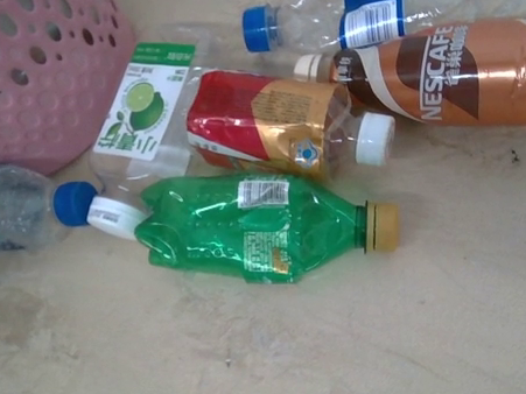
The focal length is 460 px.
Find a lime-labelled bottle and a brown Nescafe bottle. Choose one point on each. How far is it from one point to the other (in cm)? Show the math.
Lime-labelled bottle: at (147, 108), depth: about 32.2 cm
Brown Nescafe bottle: at (456, 70), depth: about 24.7 cm
Difference in the image plane: about 18.7 cm
Depth difference = 32.2 - 24.7 = 7.5 cm
Total distance = sqrt(difference in the image plane^2 + depth difference^2) = sqrt(18.7^2 + 7.5^2) = 20.1 cm
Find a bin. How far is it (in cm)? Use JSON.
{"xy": [13, 68], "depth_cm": 28.7}
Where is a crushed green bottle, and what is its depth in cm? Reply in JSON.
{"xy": [258, 227], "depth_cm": 28.4}
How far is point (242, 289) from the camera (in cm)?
30.8
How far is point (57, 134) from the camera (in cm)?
34.7
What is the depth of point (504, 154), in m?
0.28
